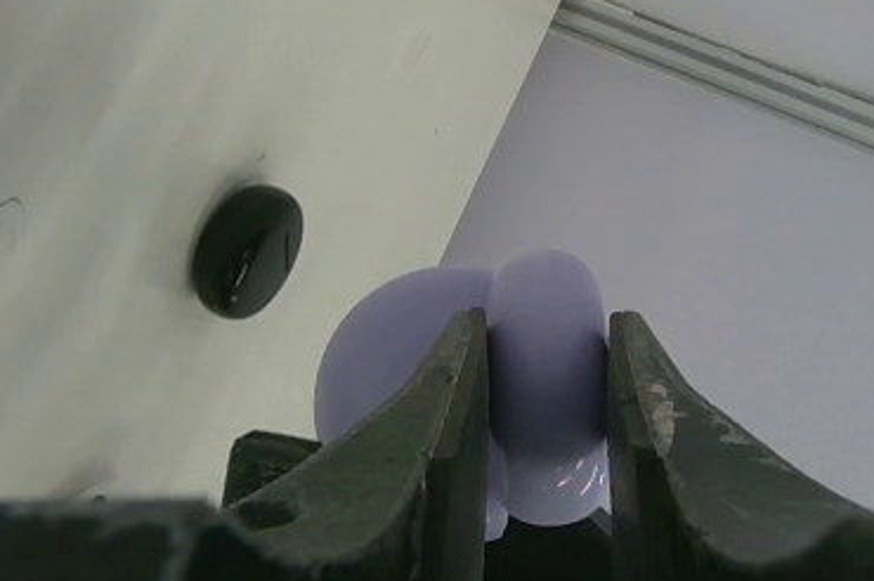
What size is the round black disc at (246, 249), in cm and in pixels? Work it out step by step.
Real span ≈ 4.8 cm
Edge pixels: (214, 313), (278, 186)
Apparent span = √((278 − 214)² + (313 − 186)²) = 142 px
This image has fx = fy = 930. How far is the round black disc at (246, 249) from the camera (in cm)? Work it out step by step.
Distance = focal length × real span / apparent span = 930 × 4.8 / 142 = 31.4 cm
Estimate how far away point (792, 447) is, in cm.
74.7
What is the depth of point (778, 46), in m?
0.787
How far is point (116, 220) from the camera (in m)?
0.253
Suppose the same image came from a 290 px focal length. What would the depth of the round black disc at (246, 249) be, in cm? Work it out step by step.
Distance = focal length × real span / apparent span = 290 × 4.8 / 142 = 9.8 cm
